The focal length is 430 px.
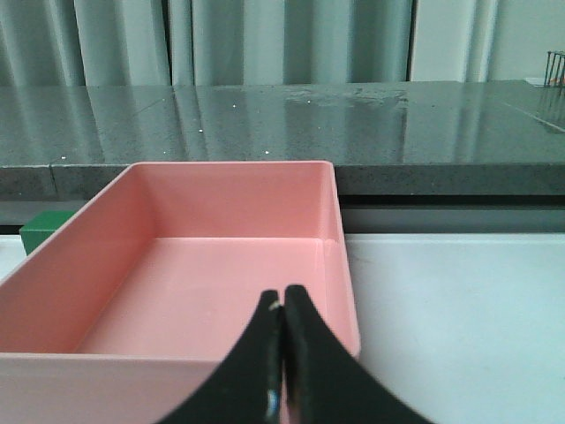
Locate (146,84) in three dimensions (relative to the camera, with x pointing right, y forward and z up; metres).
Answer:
(-0.339, 1.117, 0.300)

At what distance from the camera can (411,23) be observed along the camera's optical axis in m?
1.03

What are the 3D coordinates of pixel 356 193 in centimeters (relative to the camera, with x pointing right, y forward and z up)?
(9.5, 53.7, 1.0)

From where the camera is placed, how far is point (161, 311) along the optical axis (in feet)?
1.38

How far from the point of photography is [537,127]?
2.167ft

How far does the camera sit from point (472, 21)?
1003mm

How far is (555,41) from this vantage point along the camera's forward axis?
1.02 m

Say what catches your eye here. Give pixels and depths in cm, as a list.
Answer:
- pink bin (337, 231): 36.5 cm

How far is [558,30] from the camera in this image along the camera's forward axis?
1.01 m

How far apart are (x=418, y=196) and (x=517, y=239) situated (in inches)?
5.22

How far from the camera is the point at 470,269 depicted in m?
0.49

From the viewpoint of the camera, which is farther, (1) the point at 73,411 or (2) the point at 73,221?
(2) the point at 73,221

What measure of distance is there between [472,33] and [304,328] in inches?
43.52

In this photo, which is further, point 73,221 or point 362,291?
point 362,291

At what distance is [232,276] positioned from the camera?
1.554 ft

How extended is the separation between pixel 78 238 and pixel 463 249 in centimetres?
42.2

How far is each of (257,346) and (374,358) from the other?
313 millimetres

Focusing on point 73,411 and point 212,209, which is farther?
point 212,209
